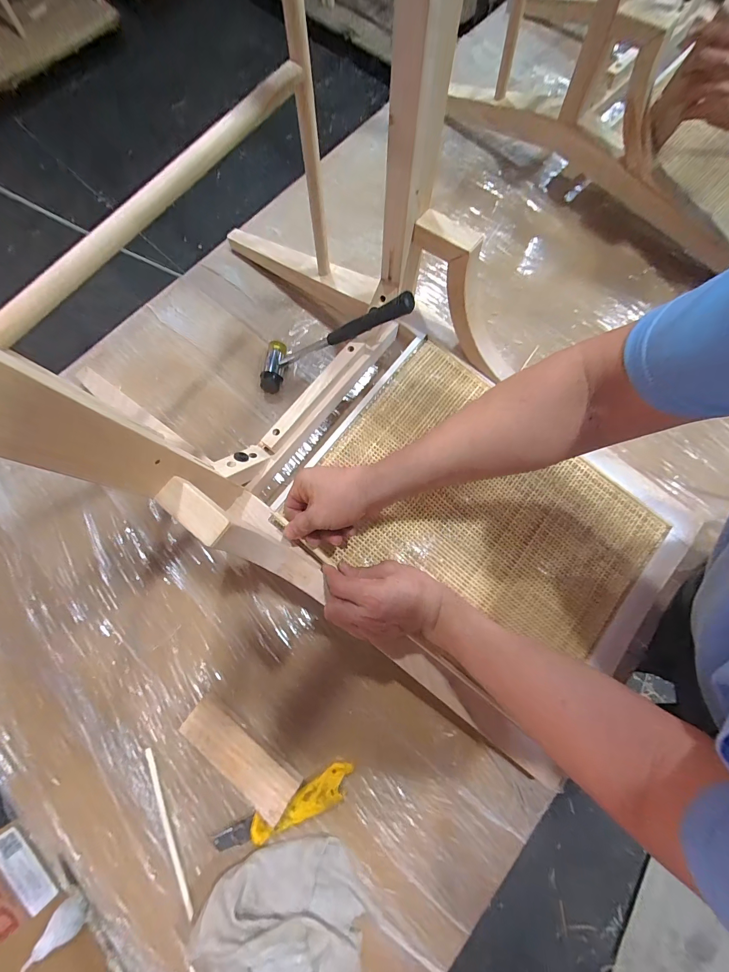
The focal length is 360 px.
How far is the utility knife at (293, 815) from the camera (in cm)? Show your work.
Edges: (217, 850), (352, 767)
Real size across the view ≈ 20.2 cm
Size in the image = sqrt((352 - 217)^2 + (850 - 767)^2) = 158 px
Depth = focal length * real size / size in the image = 360 * 20.2 / 158 = 46.0 cm
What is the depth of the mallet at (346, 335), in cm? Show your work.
Edges: (259, 384), (412, 293)
Real size across the view ≈ 26.4 cm
Size in the image = sqrt((412 - 259)^2 + (384 - 293)^2) = 178 px
Depth = focal length * real size / size in the image = 360 * 26.4 / 178 = 53.4 cm
